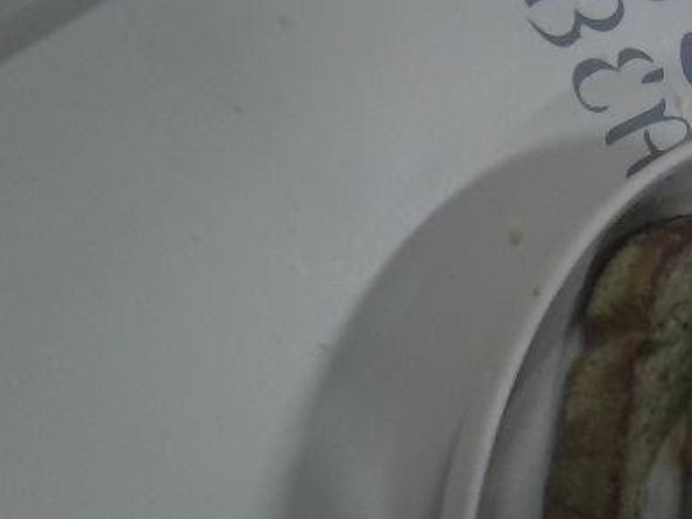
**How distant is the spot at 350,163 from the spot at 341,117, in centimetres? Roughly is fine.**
around 1 cm

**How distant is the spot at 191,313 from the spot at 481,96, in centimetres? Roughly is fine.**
around 8 cm

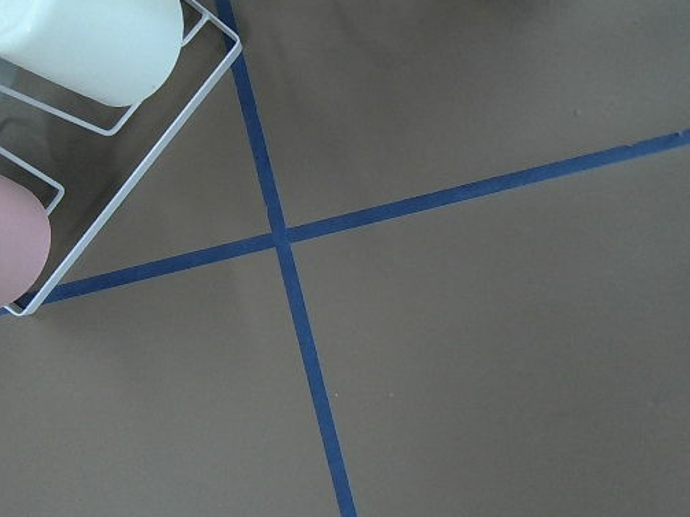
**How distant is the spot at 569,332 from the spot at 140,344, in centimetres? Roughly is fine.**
around 28 cm

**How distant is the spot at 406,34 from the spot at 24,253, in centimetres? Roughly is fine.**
around 27 cm

